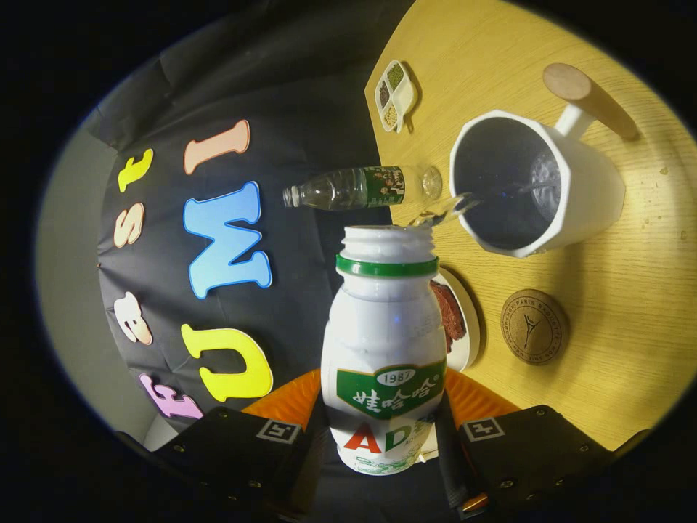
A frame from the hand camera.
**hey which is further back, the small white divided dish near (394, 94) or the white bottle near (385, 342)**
The small white divided dish is more distant.

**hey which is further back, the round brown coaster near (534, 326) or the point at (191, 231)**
The point at (191, 231) is more distant.

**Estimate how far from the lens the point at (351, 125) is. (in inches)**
Looks like 24.6 inches.

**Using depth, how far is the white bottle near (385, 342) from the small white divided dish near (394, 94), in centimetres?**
I'd say 50.6 centimetres.

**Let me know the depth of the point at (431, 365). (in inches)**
Roughly 3.3 inches.

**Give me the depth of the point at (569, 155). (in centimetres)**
It's about 5.7 centimetres away.

